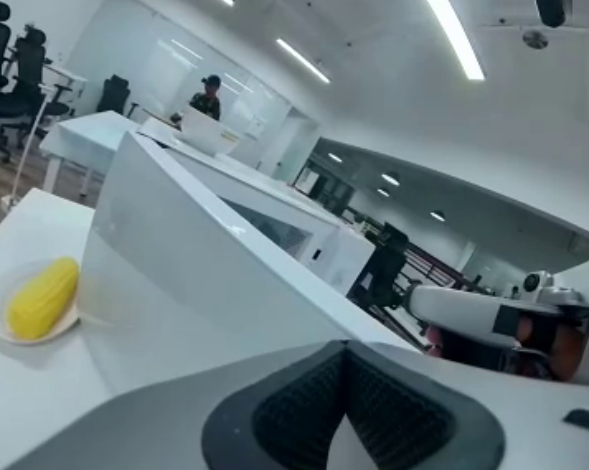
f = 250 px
Input: When you look at this photo, can you tell me which of the two, the spot at (x=490, y=104) or the spot at (x=487, y=300), is positioned farther away from the camera that took it? Format: JSON
Output: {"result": "spot at (x=490, y=104)"}
Input: Depth to the spot at (x=376, y=187), please. [metres] Roughly is fine. Format: JSON
Output: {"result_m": 5.1}
Input: Compare the depth of the spot at (x=441, y=98) and the spot at (x=421, y=205). Which is farther? Format: JSON
Output: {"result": "spot at (x=421, y=205)"}
Input: Estimate the camera's range to the spot at (x=367, y=30). [metres] Roughly is fine. Format: JSON
Output: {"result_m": 3.2}
Input: How far apart are the spot at (x=421, y=205) and the spot at (x=487, y=300) in real space, point to point? [metres] Roughly is fine. Format: JSON
Output: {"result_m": 5.0}
Input: What distance separates the spot at (x=413, y=122) from the camera? [metres] Roughly is fine. Format: JSON
Output: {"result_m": 3.7}
